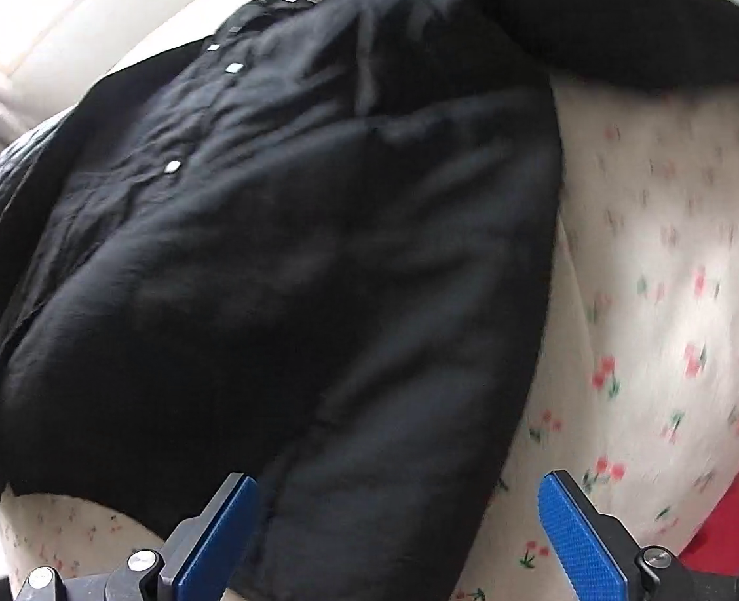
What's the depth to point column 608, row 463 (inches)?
Point column 608, row 463 appears at a camera distance of 5.7 in.
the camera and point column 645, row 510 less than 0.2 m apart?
yes
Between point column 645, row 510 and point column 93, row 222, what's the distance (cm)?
Straight-line distance, point column 645, row 510 to point column 93, row 222: 50.3 cm.
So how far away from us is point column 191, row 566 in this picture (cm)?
Relative to the camera, point column 191, row 566 sits at a depth of 6.6 cm.
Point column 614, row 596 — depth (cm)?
From the viewpoint of this photo, point column 614, row 596 is 5.3 cm away.
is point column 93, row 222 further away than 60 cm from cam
no
